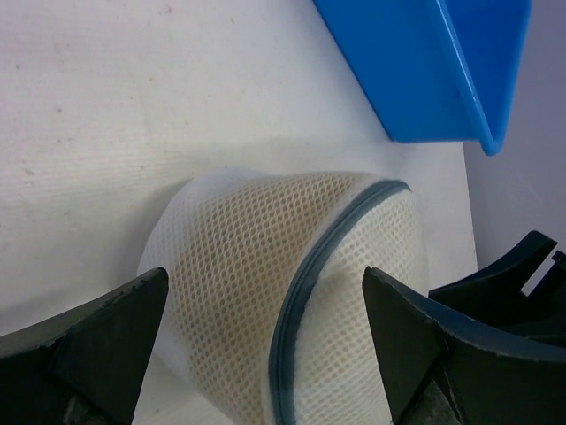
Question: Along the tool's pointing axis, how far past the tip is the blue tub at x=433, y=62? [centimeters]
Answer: 25.7 cm

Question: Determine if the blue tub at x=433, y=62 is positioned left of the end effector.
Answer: Nope

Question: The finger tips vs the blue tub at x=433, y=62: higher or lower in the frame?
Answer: Lower

